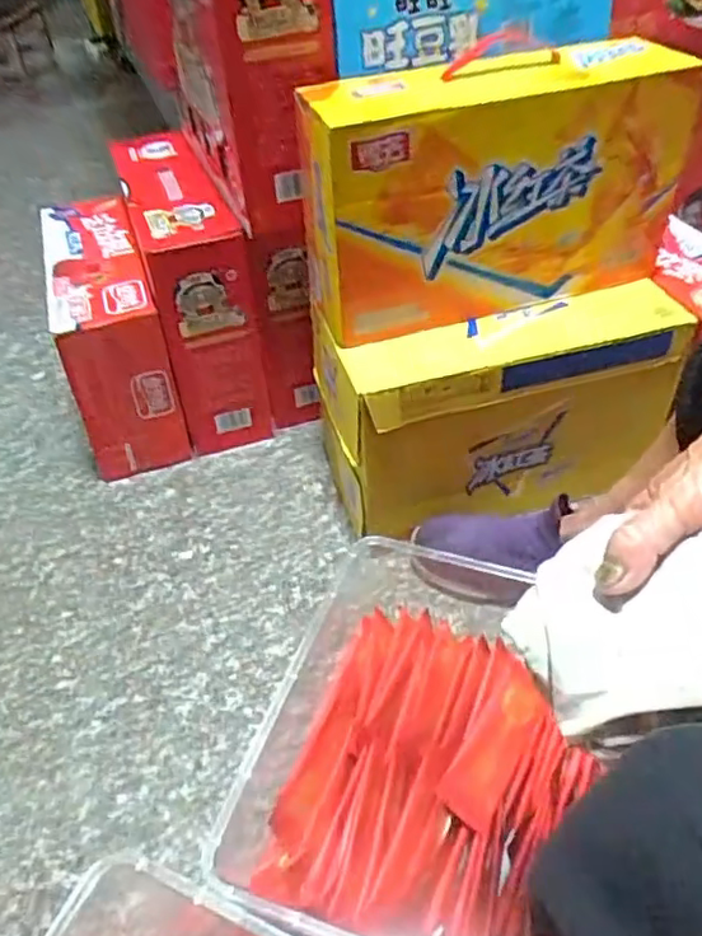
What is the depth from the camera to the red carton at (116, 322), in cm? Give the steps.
Edges: (70, 203), (145, 472)
Real size across the view ~ 38.8 cm
Size in the image = sqrt((145 - 70)**2 + (472 - 203)**2) = 279 px
Focal length ~ 730 px
Depth = focal length * real size / size in the image = 730 * 38.8 / 279 = 101.5 cm
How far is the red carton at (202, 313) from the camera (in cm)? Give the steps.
Edges: (159, 132), (247, 444)
Real size across the view ~ 44.7 cm
Size in the image = sqrt((247 - 159)**2 + (444 - 132)**2) = 324 px
Depth = focal length * real size / size in the image = 730 * 44.7 / 324 = 100.7 cm
